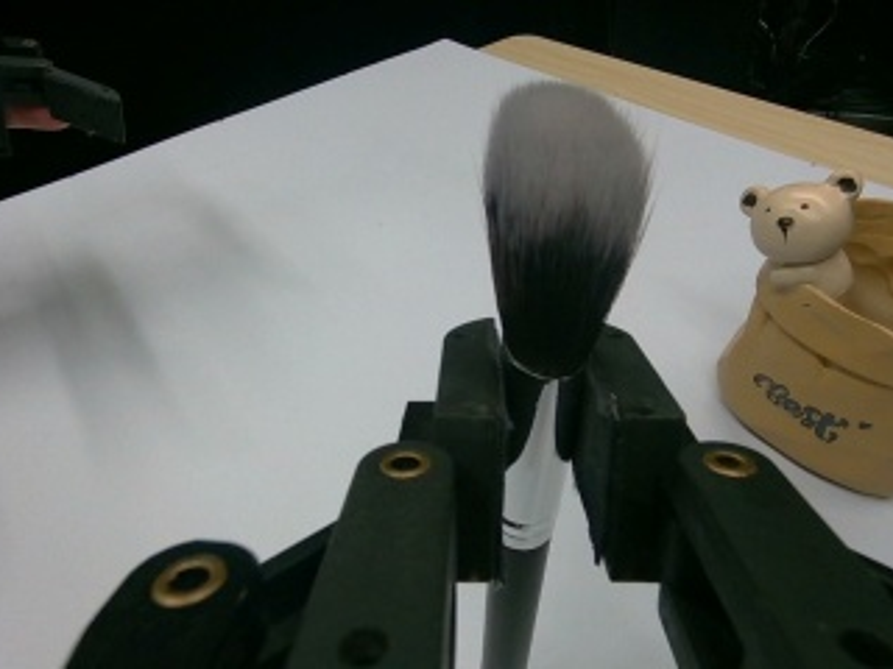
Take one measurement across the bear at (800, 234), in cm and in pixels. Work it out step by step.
True span ≈ 3.0 cm
Edges: (800, 182), (800, 282)
Apparent span = 282 - 182 = 100 px
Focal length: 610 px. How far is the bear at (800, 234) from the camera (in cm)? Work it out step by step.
Distance from the camera = focal length × true span / apparent span = 610 × 3.0 / 100 = 18.3 cm
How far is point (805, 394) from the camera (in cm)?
19.8
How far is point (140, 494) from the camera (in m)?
0.25
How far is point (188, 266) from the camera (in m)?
0.37
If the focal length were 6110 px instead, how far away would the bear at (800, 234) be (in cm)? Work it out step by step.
Distance from the camera = focal length × true span / apparent span = 6110 × 3.0 / 100 = 183.3 cm
